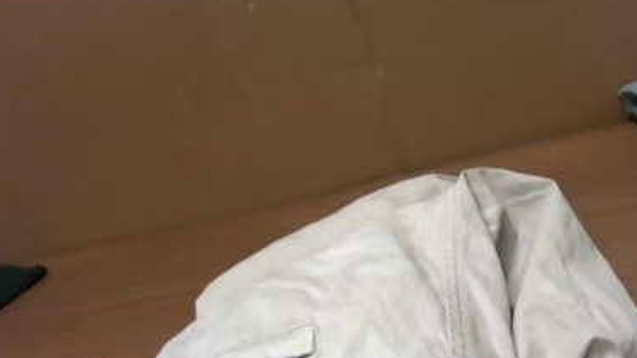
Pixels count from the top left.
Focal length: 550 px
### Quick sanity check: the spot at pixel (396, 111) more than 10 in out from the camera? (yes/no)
yes

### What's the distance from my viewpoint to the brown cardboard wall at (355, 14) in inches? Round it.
around 22 in

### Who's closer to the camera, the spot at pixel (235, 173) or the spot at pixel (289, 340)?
the spot at pixel (289, 340)

